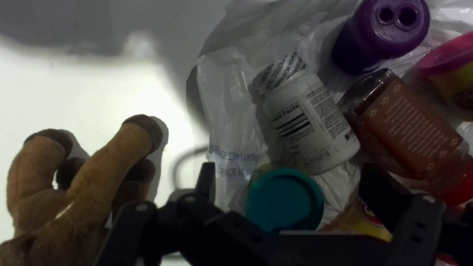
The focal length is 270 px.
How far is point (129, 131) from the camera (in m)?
0.19
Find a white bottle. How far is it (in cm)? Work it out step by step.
Position in the image: (313, 126)
Endpoints: (272, 64), (336, 166)
Apparent size = sqrt((336 - 272)^2 + (166 - 64)^2) = 120 px
True size: about 8.2 cm
Depth = focal length * true size / apparent size = 270 * 8.2 / 120 = 18.4 cm
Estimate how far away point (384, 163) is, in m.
0.21
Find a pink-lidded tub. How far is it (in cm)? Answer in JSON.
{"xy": [448, 70], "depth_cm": 19.4}
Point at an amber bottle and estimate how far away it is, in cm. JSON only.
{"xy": [409, 126], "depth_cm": 18.7}
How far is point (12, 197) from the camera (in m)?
0.17
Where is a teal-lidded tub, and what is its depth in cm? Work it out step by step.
Position in the image: (285, 199)
Endpoints: (245, 200), (323, 200)
Apparent size = 323 - 245 = 78 px
True size: about 5.1 cm
Depth = focal length * true size / apparent size = 270 * 5.1 / 78 = 17.7 cm
